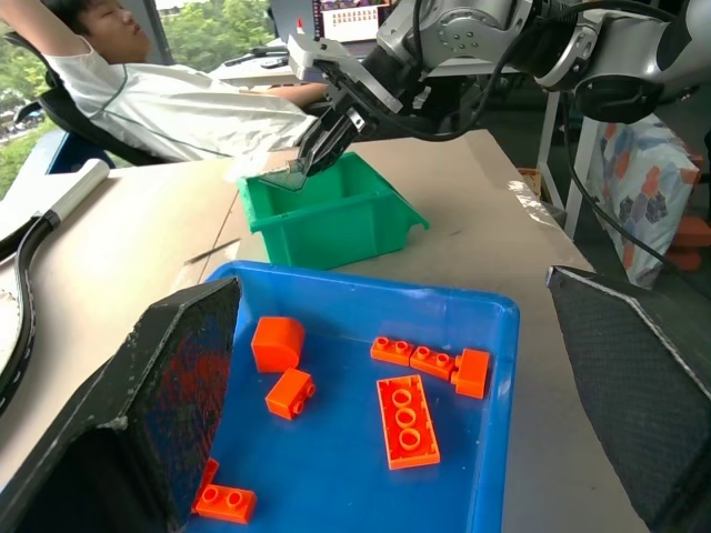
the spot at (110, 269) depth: 18.5 inches
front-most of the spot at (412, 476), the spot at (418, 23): the spot at (412, 476)
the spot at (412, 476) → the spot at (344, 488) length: 1.5 inches
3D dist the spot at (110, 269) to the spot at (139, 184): 8.8 inches
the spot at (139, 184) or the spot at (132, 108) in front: the spot at (139, 184)
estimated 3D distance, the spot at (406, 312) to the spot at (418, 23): 8.5 inches
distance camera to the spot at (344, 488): 9.8 inches
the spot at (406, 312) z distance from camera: 12.1 inches
